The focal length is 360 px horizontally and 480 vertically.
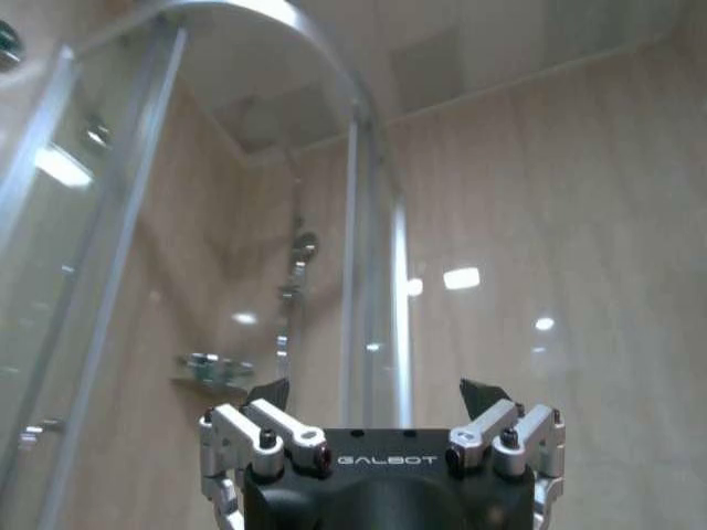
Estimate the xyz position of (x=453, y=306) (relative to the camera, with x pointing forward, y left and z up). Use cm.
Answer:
(121.0, -32.3, -9.4)

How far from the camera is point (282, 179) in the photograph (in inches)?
65.77

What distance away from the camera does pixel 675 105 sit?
3.894 ft

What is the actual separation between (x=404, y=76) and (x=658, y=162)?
2.932 feet

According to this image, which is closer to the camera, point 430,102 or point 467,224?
point 467,224

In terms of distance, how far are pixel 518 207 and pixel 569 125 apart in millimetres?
309

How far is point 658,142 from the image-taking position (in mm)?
1167

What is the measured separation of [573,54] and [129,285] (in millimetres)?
1691

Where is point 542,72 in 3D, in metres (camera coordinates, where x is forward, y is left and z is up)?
(1.403, -0.726, 0.578)

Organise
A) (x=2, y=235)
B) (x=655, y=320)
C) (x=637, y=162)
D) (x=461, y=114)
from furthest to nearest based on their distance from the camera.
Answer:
(x=461, y=114), (x=637, y=162), (x=655, y=320), (x=2, y=235)

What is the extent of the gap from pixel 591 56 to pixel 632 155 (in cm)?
36.7

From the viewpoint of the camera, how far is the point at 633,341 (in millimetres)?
1003

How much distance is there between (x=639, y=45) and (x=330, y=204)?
4.024 ft

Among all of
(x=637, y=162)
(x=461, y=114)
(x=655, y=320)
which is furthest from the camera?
(x=461, y=114)

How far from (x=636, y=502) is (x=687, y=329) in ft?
1.252

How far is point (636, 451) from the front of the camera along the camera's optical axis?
919 millimetres

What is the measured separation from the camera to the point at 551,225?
1193 mm

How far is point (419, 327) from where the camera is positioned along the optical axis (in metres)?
1.212

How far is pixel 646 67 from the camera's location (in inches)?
50.08

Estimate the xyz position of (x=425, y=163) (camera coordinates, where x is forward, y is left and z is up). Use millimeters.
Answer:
(1444, -275, 317)

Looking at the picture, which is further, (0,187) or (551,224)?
(551,224)

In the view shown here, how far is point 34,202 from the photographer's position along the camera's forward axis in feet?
2.857

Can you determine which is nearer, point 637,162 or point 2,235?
point 2,235
